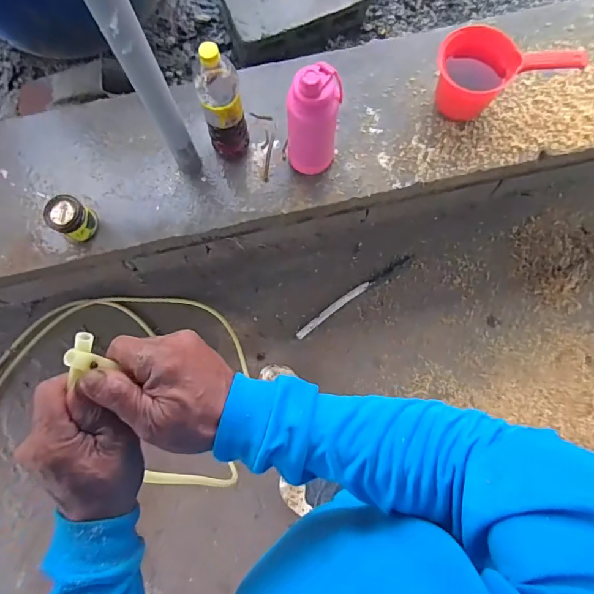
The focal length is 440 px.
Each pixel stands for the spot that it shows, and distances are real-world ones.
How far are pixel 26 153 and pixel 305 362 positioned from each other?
880mm

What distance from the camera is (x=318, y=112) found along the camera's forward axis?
0.744m

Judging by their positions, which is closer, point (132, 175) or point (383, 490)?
point (383, 490)

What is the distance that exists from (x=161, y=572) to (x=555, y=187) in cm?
164.9

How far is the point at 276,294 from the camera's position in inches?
54.17

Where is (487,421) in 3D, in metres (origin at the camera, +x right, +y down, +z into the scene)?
(0.138, 0.090, 0.321)

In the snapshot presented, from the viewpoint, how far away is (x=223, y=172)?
0.933m

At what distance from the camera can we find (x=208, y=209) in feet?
3.024

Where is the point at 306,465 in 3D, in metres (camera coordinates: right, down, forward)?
(0.007, 0.120, 0.316)

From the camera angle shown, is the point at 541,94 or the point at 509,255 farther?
the point at 509,255

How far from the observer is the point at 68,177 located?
90.9cm

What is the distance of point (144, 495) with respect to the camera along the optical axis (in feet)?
4.046

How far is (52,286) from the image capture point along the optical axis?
137.8 cm

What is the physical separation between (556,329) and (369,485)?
1.272m

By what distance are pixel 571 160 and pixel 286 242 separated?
2.503 ft

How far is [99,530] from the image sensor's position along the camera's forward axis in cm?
30.5

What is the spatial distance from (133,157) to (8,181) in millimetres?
271

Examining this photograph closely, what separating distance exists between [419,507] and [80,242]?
2.713ft

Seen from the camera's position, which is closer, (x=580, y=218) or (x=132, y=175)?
(x=132, y=175)

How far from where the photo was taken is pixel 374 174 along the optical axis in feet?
3.077

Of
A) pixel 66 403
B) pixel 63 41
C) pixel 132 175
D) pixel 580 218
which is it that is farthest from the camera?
pixel 580 218

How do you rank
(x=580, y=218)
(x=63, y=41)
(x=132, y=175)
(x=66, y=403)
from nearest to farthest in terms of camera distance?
(x=66, y=403) < (x=132, y=175) < (x=63, y=41) < (x=580, y=218)

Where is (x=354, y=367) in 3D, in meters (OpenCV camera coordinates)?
(0.174, 0.215, 1.344)
